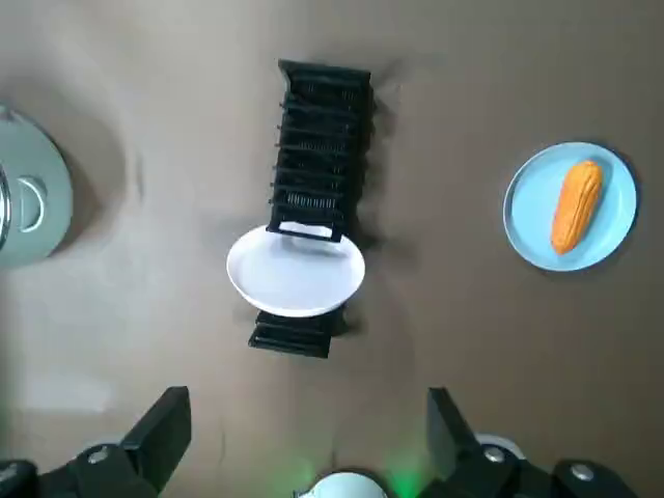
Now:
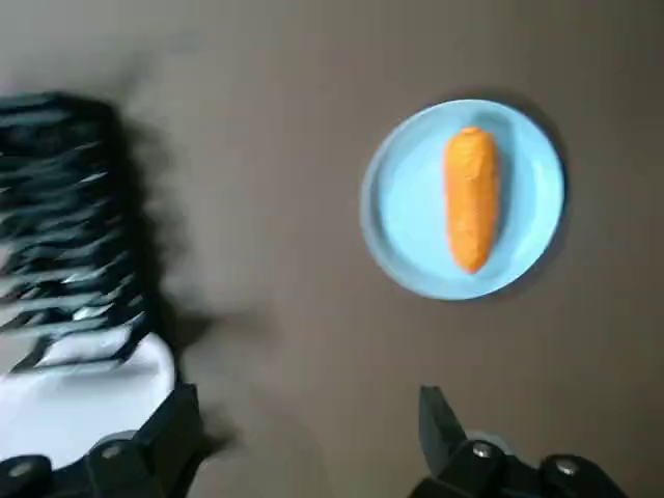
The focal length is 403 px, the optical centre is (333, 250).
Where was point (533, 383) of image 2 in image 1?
[576, 344]
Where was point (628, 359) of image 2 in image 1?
[646, 345]
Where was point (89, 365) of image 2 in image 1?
[311, 239]
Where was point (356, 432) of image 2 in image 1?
[446, 346]
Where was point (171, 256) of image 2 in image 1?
[366, 190]
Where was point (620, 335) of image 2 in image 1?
[645, 327]
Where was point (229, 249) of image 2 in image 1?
[408, 196]
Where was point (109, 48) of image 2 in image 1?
[381, 53]
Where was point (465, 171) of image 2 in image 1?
[580, 184]
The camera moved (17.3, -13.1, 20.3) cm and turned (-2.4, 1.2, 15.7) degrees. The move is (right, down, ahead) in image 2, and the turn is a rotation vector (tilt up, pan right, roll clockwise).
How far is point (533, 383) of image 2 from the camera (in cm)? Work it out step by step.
Same point in image 1: (576, 344)
Lens distortion: small
Without the rotation = (576, 344) rotated by (2.4, -1.2, -15.7) degrees = (577, 259)
Parallax in y = 259 - 383 = -124 px
Pixels from centre = 259 - 250 = 9 px
Depth = (focal length · move down - pixels from centre · move ahead) / parallax = (403 · (-13.1) - 9 · 20.3) / (-124) = (-5279.3 - 182.7) / (-124) = -5462 / (-124) = 44.0 cm
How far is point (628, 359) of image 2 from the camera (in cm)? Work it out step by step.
Same point in image 1: (646, 345)
Lens distortion: small
Without the rotation = (646, 345) rotated by (2.4, -1.2, -15.7) degrees = (643, 241)
Parallax in y = 241 - 359 = -118 px
Pixels from centre = 241 - 250 = -9 px
Depth = (focal length · move down - pixels from centre · move ahead) / parallax = (403 · (-13.1) - (-9) · 20.3) / (-118) = (-5279.3 - (-182.7)) / (-118) = -5096.6 / (-118) = 43.2 cm
